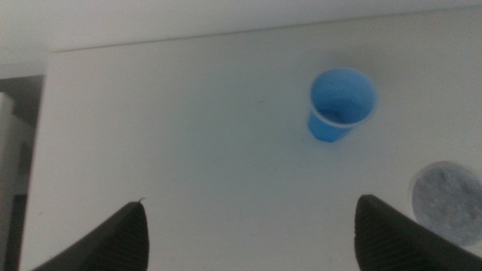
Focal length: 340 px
Which side of the fingers is the cup at (342, 105) on, and how far over, in cm? -> 12.0 to the right
how far ahead along the gripper direction is the cup at (342, 105)
(in cm) Number only. -> 30.1
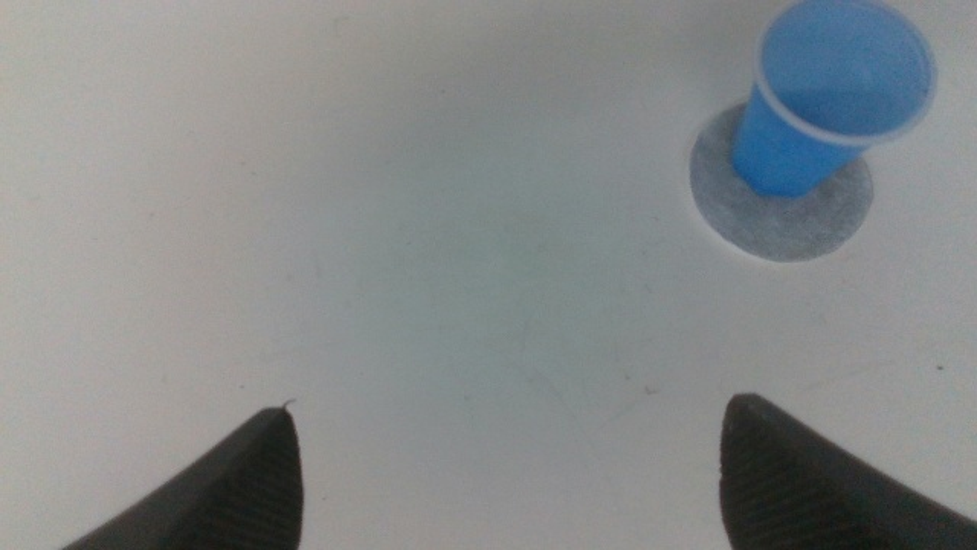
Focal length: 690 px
Which side of the fingers is the cup at (826, 93) on, and how far over, in cm? -> 14.4 to the right
how far ahead along the gripper direction is the cup at (826, 93)
(in cm) Number only. -> 21.0
